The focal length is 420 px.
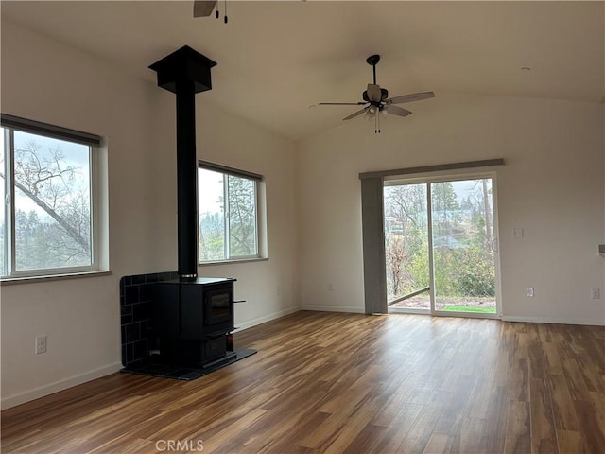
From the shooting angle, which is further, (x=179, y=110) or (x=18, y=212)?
(x=179, y=110)

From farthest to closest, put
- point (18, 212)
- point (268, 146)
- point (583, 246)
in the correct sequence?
point (268, 146) > point (583, 246) > point (18, 212)

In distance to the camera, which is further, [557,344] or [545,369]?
[557,344]

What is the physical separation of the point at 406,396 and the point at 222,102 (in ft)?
12.2

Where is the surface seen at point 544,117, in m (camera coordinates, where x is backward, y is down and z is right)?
(-5.34, -1.38, 3.06)

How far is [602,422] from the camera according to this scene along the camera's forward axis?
2447 mm

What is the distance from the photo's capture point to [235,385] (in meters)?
3.24

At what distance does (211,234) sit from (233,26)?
7.72 feet

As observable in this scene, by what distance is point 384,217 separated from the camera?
6242 mm

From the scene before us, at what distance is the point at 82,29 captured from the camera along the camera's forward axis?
10.5ft

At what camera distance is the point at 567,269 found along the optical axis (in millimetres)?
5219

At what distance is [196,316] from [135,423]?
1.14 meters

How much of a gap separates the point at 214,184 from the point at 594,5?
3.92 meters

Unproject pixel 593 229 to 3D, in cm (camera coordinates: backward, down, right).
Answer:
(-511, 3, 352)

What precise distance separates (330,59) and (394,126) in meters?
2.12

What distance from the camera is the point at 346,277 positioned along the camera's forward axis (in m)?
6.47

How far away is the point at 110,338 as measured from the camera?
11.9ft

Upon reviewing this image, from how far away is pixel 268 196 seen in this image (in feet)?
19.9

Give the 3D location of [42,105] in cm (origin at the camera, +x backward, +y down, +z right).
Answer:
(-318, -91, -196)

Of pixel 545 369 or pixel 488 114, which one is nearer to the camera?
pixel 545 369

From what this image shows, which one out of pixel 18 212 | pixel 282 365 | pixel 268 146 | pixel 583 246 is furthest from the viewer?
pixel 268 146

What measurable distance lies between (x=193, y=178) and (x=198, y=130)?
1.05 m

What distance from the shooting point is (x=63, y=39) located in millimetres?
3289
